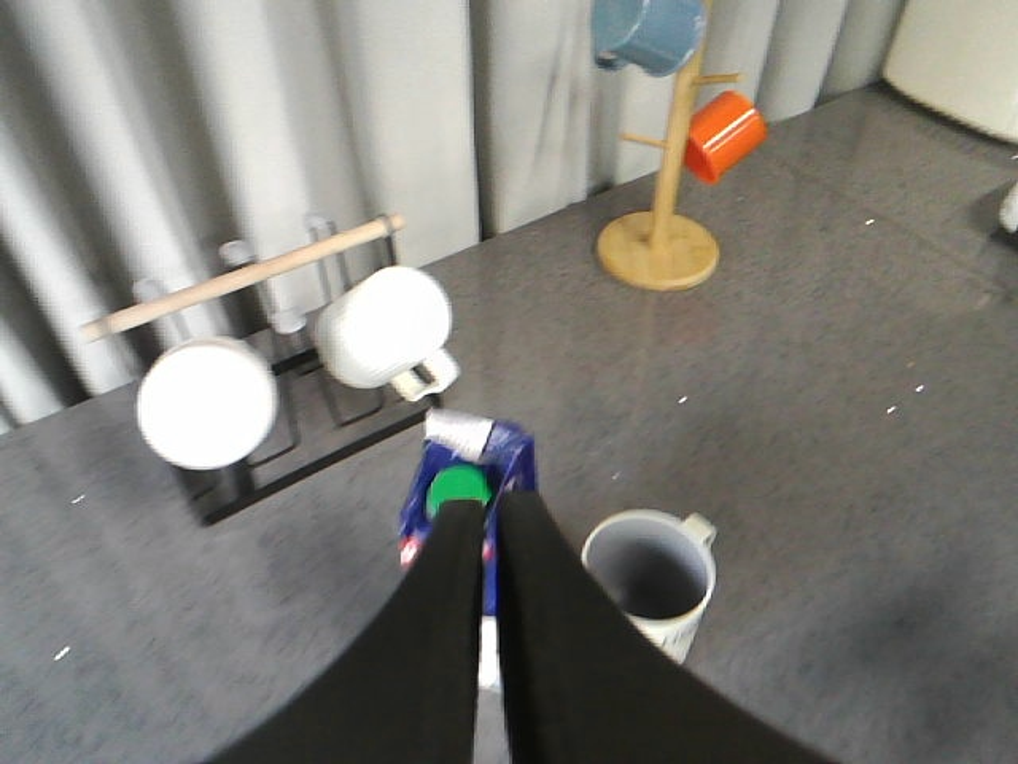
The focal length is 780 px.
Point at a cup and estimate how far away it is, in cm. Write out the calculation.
Pixel: (726, 128)
Endpoints: (699, 110), (741, 160)
Apparent size = sqrt((741 - 699)^2 + (160 - 110)^2) = 65 px
Physical size ≈ 6.5 cm
Distance from the camera = focal length * physical size / apparent size = 780 * 6.5 / 65 = 78.0 cm
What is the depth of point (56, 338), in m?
0.699
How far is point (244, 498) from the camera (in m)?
0.643
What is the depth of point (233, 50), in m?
0.611
